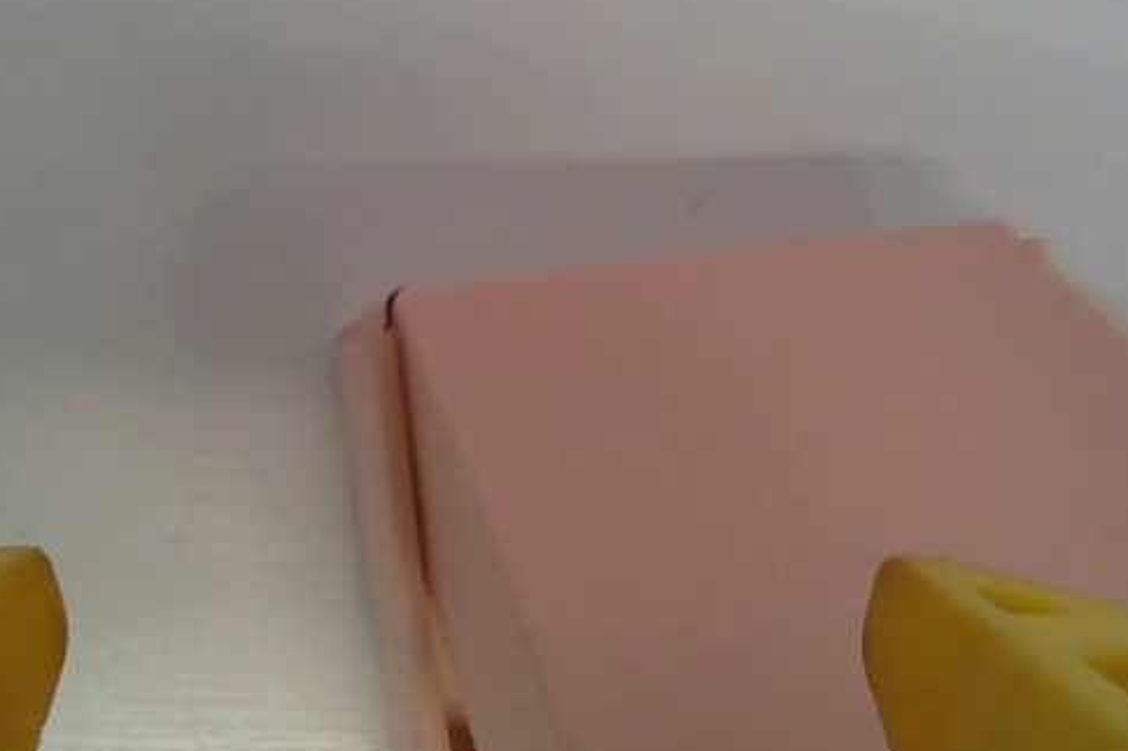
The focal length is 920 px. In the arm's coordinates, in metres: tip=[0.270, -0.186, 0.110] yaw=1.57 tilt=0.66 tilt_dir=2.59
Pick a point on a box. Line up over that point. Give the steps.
Box: pixel (770, 432)
Spot straight below the gripper: (299, 473)
Offset right in the picture ≈ 0.072 m
Offset up in the picture ≈ 0.010 m
Picture right, in the arm's axes = (cos(yaw), sin(yaw)) = (cos(1.57), sin(1.57)) = (0.001, 1.000)
Picture up, in the arm's axes = (-sin(yaw), cos(yaw)) = (-1.000, 0.001)
Move = offset right × picture right + offset up × picture up = 0.072 × (0.001, 1.000) + 0.010 × (-1.000, 0.001) = (-0.010, 0.072) m
Target = tip + move = (0.270, -0.186) + (-0.010, 0.072) = (0.260, -0.114) m
Distance to move = √((-0.010)² + 0.072²) = 0.073 m
Lined up already (within 0.02 m)? 0.073 ≥ 0.02, so no
